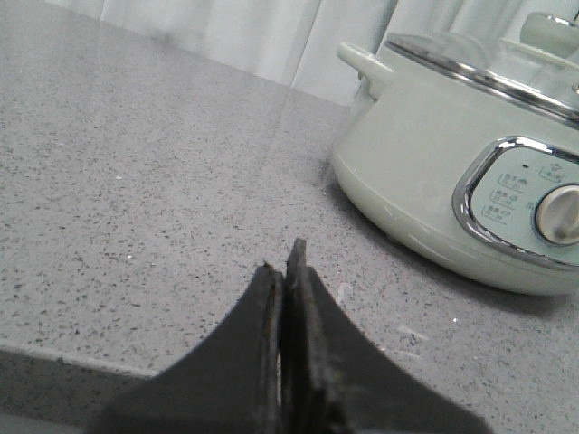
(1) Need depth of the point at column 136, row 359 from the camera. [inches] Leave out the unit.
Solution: 7.1
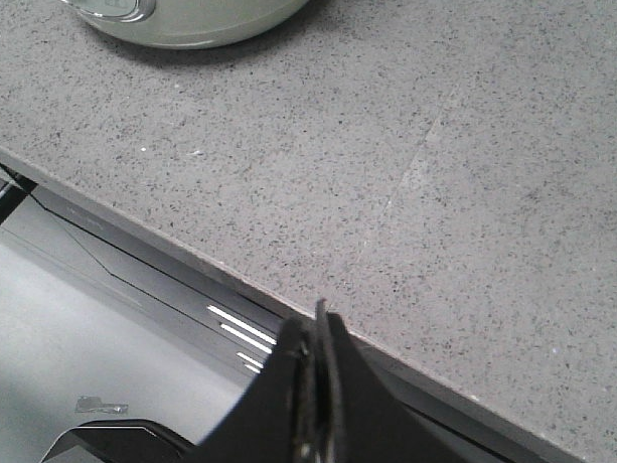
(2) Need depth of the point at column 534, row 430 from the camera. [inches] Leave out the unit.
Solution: 11.0
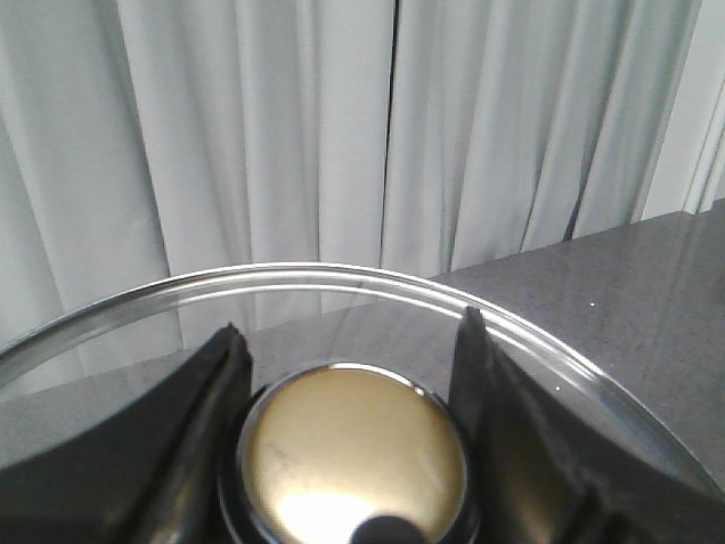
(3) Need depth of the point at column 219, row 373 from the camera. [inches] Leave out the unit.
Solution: 3.9
